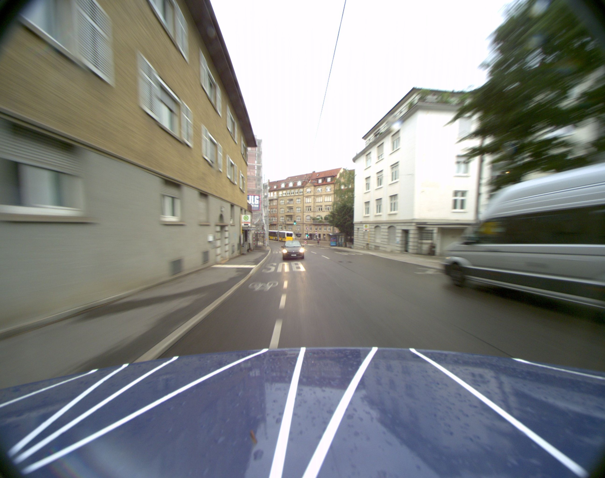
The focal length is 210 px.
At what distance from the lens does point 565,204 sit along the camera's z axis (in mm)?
4165

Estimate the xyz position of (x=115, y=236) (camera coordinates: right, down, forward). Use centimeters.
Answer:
(-447, -12, 505)

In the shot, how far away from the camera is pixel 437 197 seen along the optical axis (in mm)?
19888

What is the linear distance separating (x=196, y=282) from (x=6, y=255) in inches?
189

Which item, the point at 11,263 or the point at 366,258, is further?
the point at 366,258

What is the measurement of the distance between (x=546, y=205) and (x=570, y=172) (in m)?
4.97

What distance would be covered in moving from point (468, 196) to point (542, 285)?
1989 cm

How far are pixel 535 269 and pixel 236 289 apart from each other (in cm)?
772

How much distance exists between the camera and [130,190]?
5530mm

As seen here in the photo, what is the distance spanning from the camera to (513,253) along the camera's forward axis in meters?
5.05

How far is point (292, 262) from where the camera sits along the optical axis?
50.6 ft

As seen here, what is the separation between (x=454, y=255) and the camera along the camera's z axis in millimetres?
6874

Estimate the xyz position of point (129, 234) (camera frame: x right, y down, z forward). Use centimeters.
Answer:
(-450, -17, 549)

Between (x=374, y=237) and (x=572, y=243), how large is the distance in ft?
81.1

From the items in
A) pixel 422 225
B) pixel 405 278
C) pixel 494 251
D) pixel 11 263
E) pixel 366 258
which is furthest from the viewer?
pixel 405 278

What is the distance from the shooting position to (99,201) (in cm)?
463

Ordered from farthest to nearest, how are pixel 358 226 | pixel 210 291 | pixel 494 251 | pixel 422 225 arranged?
pixel 358 226
pixel 422 225
pixel 210 291
pixel 494 251

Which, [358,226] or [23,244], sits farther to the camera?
[358,226]

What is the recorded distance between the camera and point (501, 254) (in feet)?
17.6

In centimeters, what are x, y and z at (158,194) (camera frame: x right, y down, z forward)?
(-457, -147, 668)

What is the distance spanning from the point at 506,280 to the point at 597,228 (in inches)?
74.4

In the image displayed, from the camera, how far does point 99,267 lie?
4.63m

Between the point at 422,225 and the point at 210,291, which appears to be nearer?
the point at 210,291
